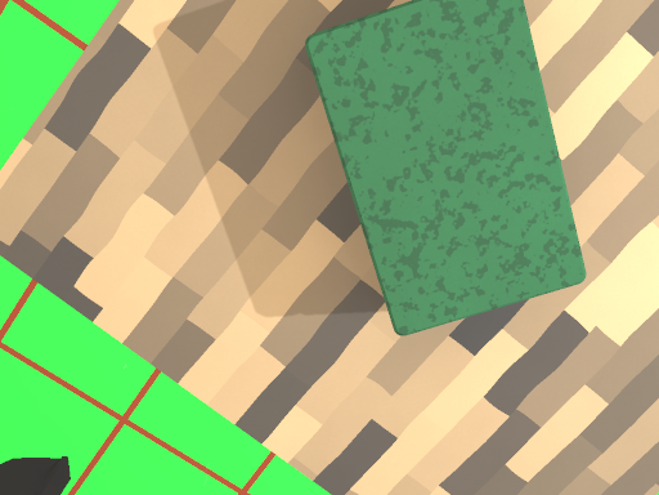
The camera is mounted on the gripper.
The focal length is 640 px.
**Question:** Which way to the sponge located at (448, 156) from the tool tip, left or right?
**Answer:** Easy: right.

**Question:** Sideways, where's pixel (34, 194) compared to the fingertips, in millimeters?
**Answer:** Estimate: 112 millimeters left.

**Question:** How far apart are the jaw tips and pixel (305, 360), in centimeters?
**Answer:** Estimated at 13.5 centimeters.

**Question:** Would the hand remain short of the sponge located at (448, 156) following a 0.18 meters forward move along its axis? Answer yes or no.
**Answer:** no

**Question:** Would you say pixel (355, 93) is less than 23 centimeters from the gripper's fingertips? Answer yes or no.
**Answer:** yes

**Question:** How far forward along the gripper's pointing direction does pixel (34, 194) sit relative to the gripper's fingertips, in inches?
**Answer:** About 5.0 inches, forward only.

